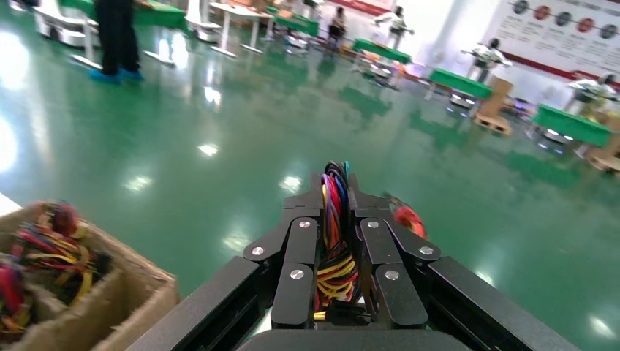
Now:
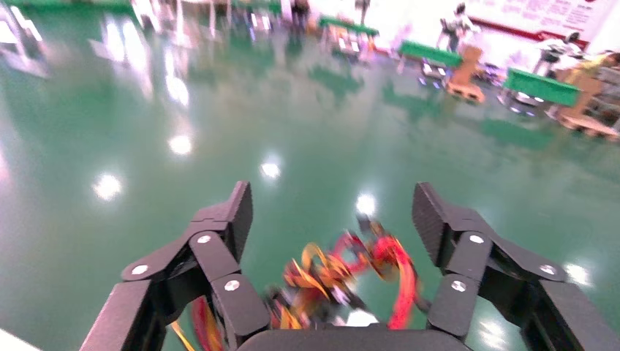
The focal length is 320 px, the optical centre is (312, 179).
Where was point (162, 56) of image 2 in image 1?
[204, 64]
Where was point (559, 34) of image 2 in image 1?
[594, 75]
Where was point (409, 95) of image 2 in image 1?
[436, 122]
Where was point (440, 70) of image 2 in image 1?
[468, 101]
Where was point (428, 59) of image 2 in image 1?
[457, 89]
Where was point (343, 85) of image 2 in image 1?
[371, 107]
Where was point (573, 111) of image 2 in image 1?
[603, 152]
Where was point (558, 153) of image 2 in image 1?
[583, 192]
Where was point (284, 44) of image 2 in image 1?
[317, 63]
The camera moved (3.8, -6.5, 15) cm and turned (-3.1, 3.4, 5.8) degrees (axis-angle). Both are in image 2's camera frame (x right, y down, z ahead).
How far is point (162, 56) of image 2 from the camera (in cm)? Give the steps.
In image 1: (204, 64)
Lens distortion: small
Without the rotation = (204, 64) rotated by (3.1, -3.4, -5.8) degrees = (167, 54)
Shift in x = 167 − 162 = 5 px, too small to triangulate
Depth ≈ 361.9 cm
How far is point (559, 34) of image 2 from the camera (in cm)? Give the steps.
In image 1: (594, 75)
Lens distortion: small
Without the rotation = (594, 75) rotated by (3.1, -3.4, -5.8) degrees = (555, 35)
Shift in x = 555 − 559 = -4 px, too small to triangulate
Depth ≈ 611.2 cm
